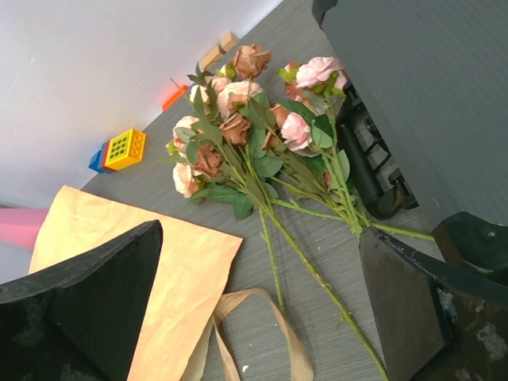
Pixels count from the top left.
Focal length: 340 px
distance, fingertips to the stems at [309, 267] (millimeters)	246
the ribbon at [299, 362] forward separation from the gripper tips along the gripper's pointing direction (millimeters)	7
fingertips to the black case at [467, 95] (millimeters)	179
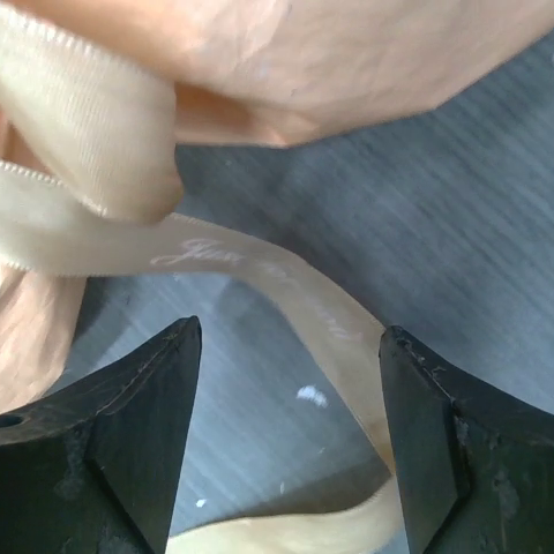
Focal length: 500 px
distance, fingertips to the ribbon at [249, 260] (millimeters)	25
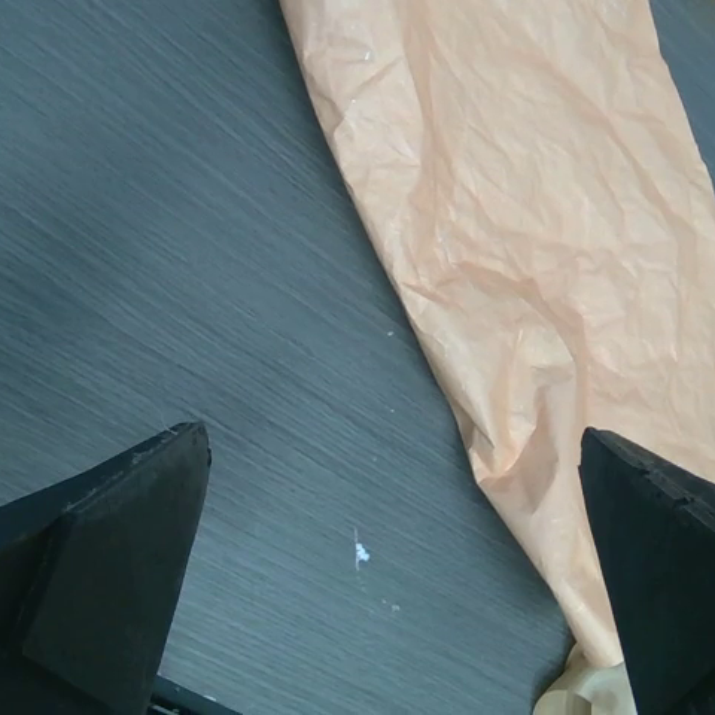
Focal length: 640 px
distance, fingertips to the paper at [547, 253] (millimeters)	315
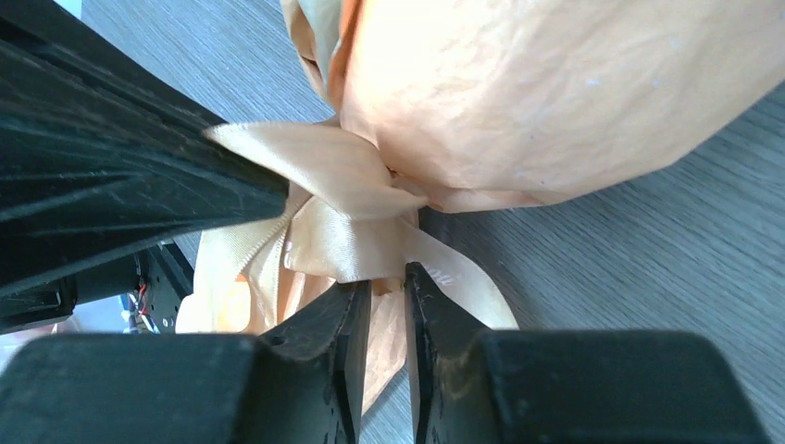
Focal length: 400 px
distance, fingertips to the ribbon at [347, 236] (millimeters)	40
